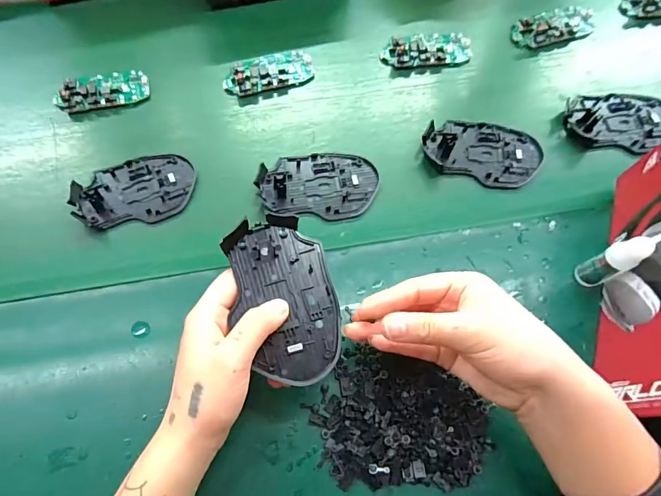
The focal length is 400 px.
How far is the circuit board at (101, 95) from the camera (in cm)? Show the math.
Endpoints: (53, 100), (150, 85)
True size: about 10.5 cm
Apparent size = sqrt((150 - 53)^2 + (100 - 85)^2) = 98 px
Depth = focal length * true size / apparent size = 400 * 10.5 / 98 = 42.9 cm
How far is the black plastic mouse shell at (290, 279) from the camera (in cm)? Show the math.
Endpoints: (272, 214), (288, 386)
True size: about 11.9 cm
Apparent size = sqrt((288 - 272)^2 + (386 - 214)^2) = 173 px
Depth = focal length * true size / apparent size = 400 * 11.9 / 173 = 27.5 cm
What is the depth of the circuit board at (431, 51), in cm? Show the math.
Endpoints: (380, 54), (471, 49)
True size: about 10.2 cm
Apparent size = sqrt((471 - 380)^2 + (54 - 49)^2) = 91 px
Depth = focal length * true size / apparent size = 400 * 10.2 / 91 = 44.8 cm
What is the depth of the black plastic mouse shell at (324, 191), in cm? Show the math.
Endpoints: (254, 183), (379, 183)
True size: about 12.0 cm
Apparent size = 379 - 254 = 125 px
Depth = focal length * true size / apparent size = 400 * 12.0 / 125 = 38.4 cm
